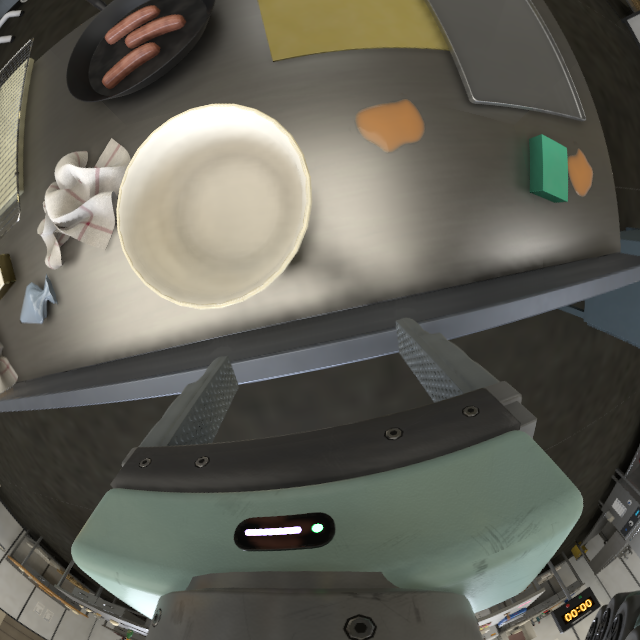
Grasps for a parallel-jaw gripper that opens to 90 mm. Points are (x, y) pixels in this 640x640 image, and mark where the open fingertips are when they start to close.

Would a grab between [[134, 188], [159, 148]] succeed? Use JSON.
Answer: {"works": false, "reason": "too_narrow"}

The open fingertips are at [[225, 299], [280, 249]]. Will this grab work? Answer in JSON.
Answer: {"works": false, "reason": "too_narrow"}

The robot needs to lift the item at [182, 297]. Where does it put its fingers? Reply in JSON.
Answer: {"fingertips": [[265, 198], [318, 226]]}

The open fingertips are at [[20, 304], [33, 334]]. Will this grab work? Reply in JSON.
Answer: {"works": false, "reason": "off_balance"}

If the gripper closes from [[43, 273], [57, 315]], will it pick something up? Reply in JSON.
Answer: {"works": false, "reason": "slips"}

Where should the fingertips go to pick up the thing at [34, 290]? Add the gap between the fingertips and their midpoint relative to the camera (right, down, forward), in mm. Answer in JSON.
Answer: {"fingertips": [[33, 280], [47, 321]], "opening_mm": 90, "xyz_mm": [-552, -37, 374]}

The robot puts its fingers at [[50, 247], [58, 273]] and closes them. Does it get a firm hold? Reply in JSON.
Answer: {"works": true}

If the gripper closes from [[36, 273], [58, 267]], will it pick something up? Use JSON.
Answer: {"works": false, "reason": "finger_hits_object"}

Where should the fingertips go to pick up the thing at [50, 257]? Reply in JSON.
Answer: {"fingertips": [[63, 272], [70, 240]]}

